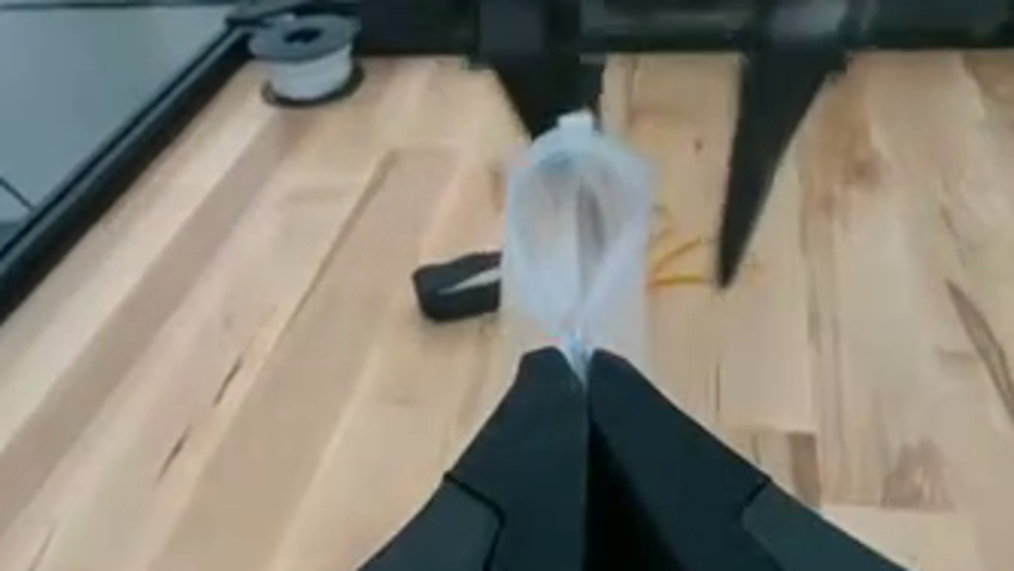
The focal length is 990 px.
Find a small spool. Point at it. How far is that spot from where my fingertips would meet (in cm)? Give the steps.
Where the fingertips would meet: pixel (582, 409), depth ≈ 11.0 cm
Small spool: pixel (305, 47), depth ≈ 61.7 cm
Ahead = object depth - fingertip depth = 61.7 - 11.0 = 50.7 cm
Right of the fingertips ≈ -12.7 cm
Down from the fingertips ≈ -13.8 cm
Total distance = sqrt(ahead^2 + right^2 + down^2) = sqrt(50.7^2 + (-12.7)^2 + (-13.8)^2) = 54.1 cm
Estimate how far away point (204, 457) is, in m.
0.370
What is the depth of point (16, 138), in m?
2.414
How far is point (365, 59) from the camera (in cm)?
66.3
